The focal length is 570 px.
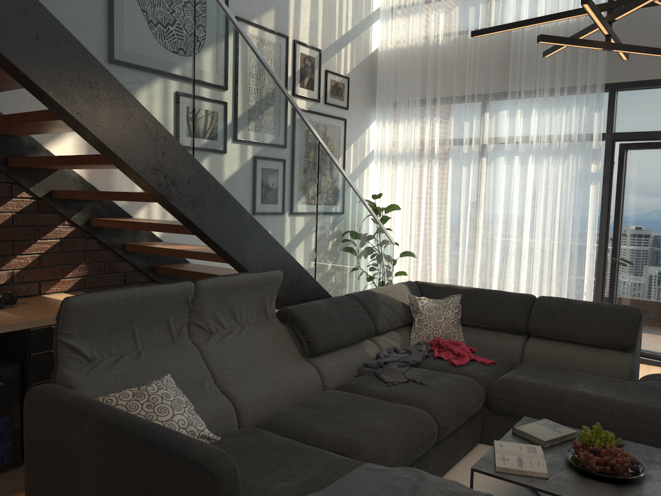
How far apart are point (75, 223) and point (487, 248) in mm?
3743

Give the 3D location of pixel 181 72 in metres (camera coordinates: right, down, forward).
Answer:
(-0.72, -0.85, 2.76)

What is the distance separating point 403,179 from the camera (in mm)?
6135

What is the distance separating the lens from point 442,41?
574 centimetres

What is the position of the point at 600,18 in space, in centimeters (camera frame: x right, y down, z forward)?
(94, -80, 200)

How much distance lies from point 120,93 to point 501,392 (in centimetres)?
248

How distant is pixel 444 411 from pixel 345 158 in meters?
3.68

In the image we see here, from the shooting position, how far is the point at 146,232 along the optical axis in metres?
4.04

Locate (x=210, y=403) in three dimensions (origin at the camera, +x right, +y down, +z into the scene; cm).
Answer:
(-53, 68, 250)

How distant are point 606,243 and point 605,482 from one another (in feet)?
11.6

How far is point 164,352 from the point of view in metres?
2.55

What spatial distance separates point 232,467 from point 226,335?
1293 millimetres

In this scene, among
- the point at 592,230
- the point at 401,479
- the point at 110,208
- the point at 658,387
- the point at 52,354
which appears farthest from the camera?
the point at 592,230

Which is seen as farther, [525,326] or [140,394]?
[525,326]

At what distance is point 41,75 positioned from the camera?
2176mm

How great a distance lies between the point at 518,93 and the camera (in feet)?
17.8

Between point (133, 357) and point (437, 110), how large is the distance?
432 centimetres

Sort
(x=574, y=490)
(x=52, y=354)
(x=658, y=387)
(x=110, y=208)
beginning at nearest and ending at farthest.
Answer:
1. (x=574, y=490)
2. (x=52, y=354)
3. (x=658, y=387)
4. (x=110, y=208)

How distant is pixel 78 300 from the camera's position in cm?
220

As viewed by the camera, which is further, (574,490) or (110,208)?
(110,208)

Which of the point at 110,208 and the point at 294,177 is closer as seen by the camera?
the point at 294,177

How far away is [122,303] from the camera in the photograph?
236 cm

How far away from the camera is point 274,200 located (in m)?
3.38
